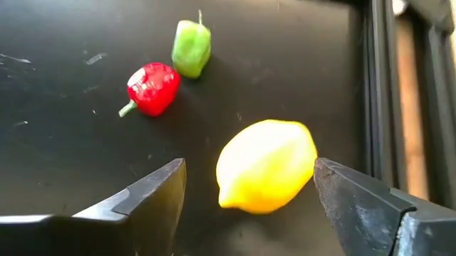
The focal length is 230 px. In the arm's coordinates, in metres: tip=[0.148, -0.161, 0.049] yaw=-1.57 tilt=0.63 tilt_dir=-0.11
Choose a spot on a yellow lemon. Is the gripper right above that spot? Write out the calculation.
Yellow lemon: at (268, 165)
Spot straight below the gripper: (249, 170)
Gap right in the image ≈ 0.011 m
Gap up in the image ≈ 0.002 m
Image right, in the arm's axes = (cos(yaw), sin(yaw)) = (cos(-1.57), sin(-1.57)) = (0.001, -1.000)
Image up, in the arm's axes = (-sin(yaw), cos(yaw)) = (1.000, 0.001)
Move = gap right × image right + gap up × image up = 0.011 × (0.001, -1.000) + 0.002 × (1.000, 0.001) = (0.002, -0.011) m
Goal = tip + move = (0.148, -0.161) + (0.002, -0.011) = (0.150, -0.172) m
Length of the move = √(0.002² + (-0.011)²) = 0.011 m
Lined up (within 0.02 m)? 0.011 < 0.02, so yes
